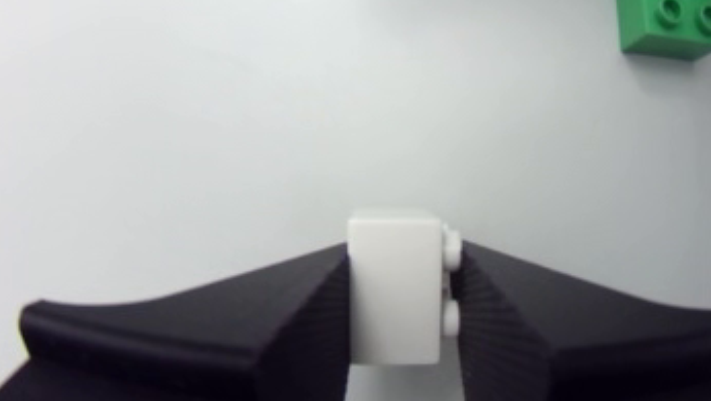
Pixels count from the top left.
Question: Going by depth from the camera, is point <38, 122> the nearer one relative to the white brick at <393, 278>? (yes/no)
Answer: no

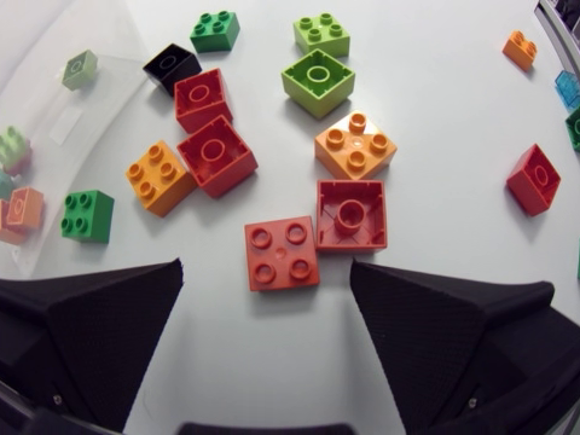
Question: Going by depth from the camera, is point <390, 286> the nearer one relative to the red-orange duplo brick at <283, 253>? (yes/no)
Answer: yes

